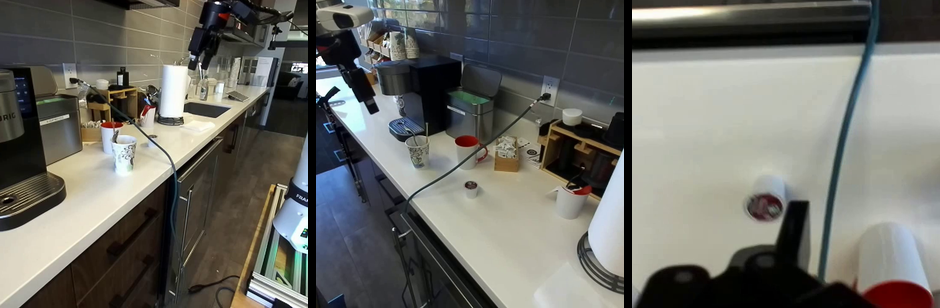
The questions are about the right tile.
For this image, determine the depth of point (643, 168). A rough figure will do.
54 cm

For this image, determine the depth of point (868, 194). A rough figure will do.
54 cm

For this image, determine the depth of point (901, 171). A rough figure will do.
52 cm

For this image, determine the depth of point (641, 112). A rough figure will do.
50 cm

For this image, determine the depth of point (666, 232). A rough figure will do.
60 cm

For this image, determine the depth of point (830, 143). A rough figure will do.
50 cm

